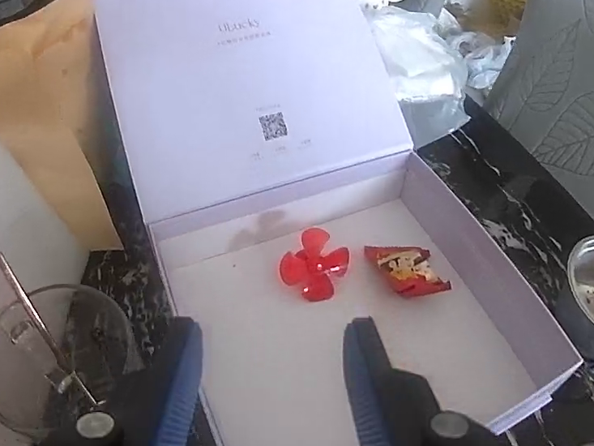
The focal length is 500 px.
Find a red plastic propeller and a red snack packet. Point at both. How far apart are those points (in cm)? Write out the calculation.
Red plastic propeller: at (311, 276), depth ≈ 35.8 cm
Red snack packet: at (406, 270), depth ≈ 35.0 cm
Difference across the image ≈ 6.9 cm
Depth difference = 35.8 − 35.0 = 0.8 cm
Total distance = √(difference across the image² + depth difference²) = √(6.9² + 0.8²) = 6.9 cm
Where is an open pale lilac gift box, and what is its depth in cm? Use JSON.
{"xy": [526, 315], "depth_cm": 30.6}
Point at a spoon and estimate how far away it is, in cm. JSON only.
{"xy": [33, 315], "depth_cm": 24.3}
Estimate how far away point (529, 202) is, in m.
0.44
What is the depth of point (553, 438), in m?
0.28
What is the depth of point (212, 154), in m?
0.36
